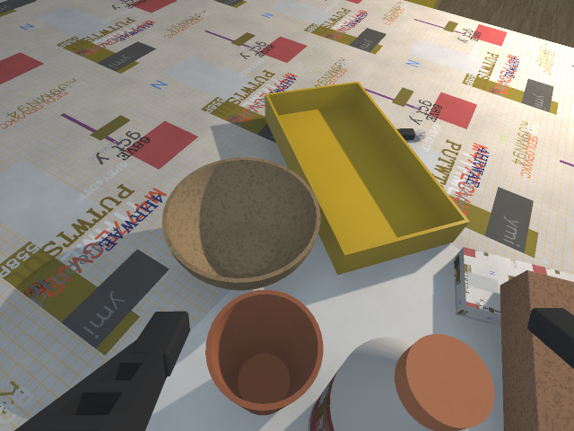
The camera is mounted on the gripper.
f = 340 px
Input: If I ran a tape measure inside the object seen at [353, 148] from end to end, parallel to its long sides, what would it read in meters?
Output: 0.24 metres.
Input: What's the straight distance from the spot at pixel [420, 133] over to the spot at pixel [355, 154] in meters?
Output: 0.10 metres.
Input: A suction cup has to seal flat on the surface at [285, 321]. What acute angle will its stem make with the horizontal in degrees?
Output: 6°.
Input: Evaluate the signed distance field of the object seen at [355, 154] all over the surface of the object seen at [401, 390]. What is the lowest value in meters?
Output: 0.10 metres.
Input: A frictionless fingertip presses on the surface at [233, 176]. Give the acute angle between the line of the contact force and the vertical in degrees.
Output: 71°.
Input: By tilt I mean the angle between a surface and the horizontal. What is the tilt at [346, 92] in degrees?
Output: 90°.
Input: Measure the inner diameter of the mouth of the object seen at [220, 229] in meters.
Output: 0.13 metres.
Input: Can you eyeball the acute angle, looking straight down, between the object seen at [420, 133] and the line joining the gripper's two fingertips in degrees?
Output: 5°.
